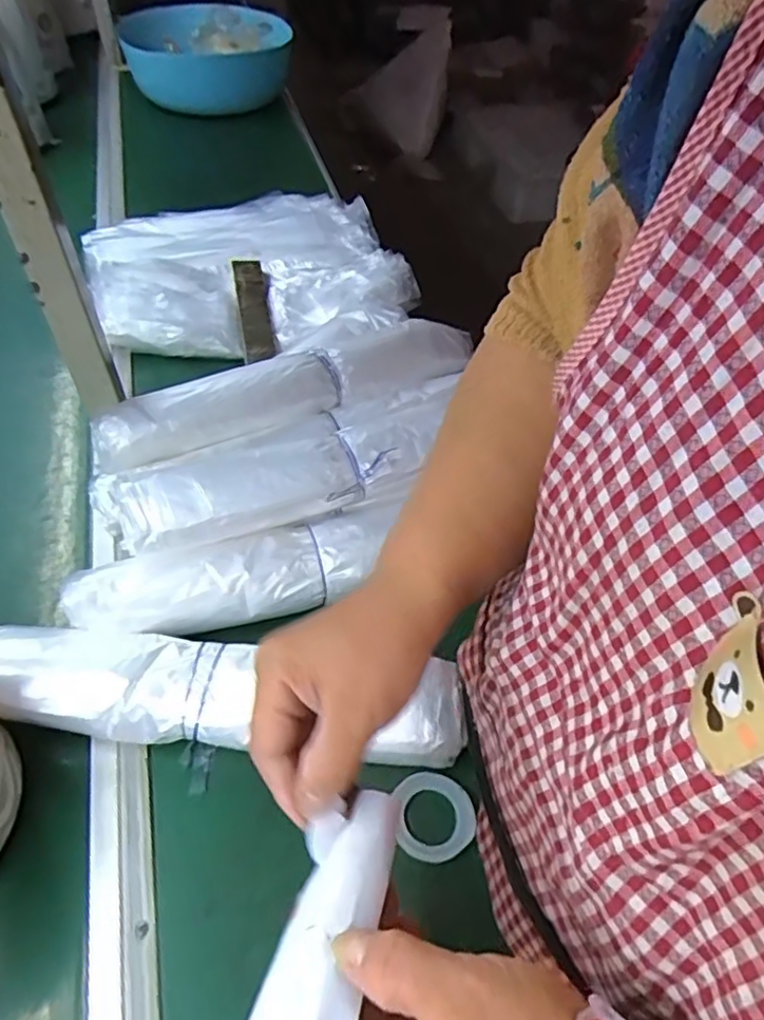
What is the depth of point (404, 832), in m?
0.451
